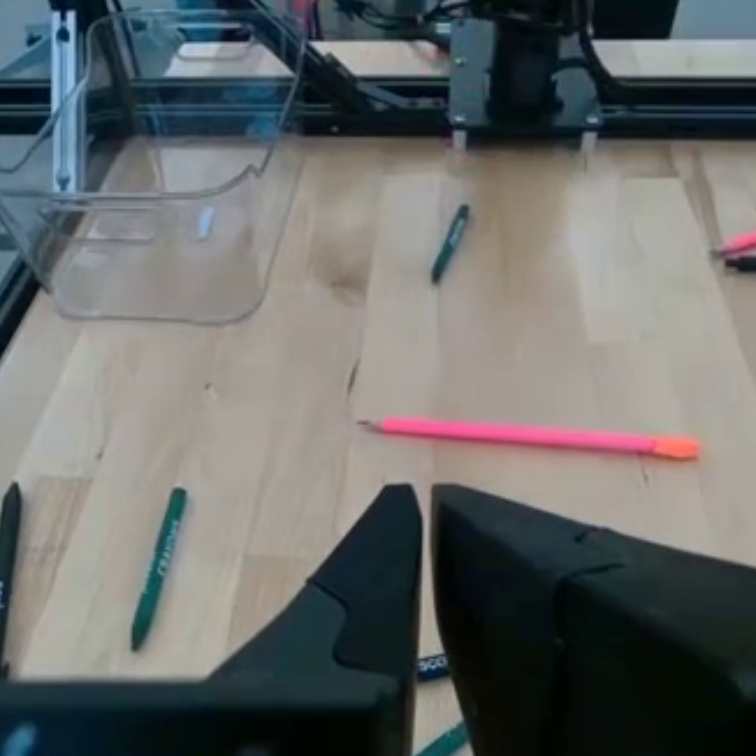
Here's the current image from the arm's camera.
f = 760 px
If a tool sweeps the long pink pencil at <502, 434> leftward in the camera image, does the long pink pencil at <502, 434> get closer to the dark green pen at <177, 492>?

yes

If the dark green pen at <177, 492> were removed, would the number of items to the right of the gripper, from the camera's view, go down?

no

